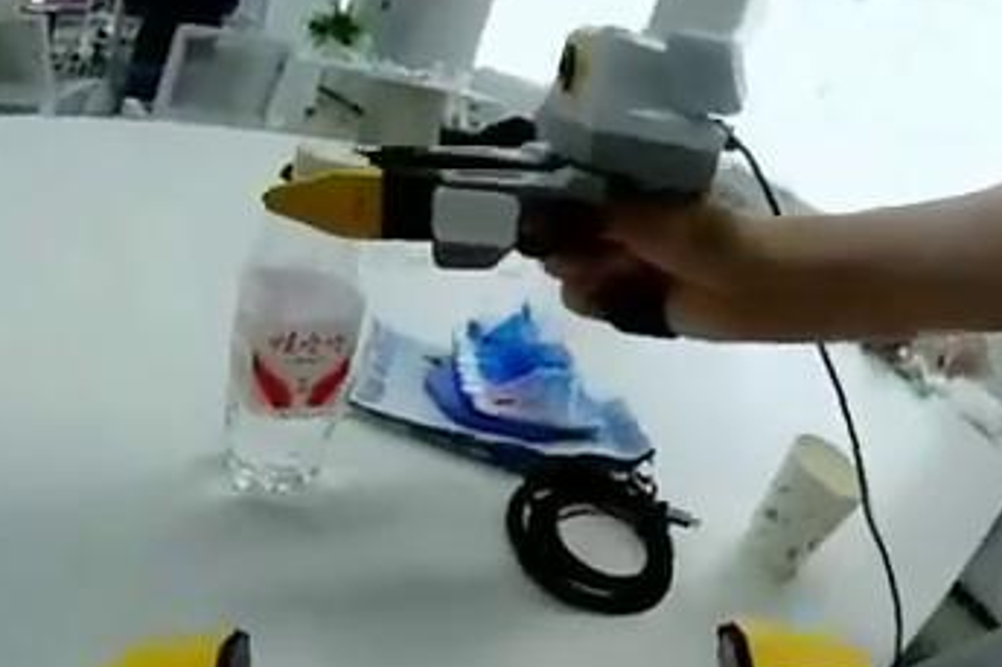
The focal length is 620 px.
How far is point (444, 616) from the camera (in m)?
0.281
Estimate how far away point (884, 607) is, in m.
0.373
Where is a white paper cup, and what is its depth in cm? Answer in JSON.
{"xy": [808, 499], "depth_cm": 34.8}
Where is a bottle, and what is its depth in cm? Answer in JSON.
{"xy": [298, 295], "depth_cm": 24.9}
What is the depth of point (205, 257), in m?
0.532
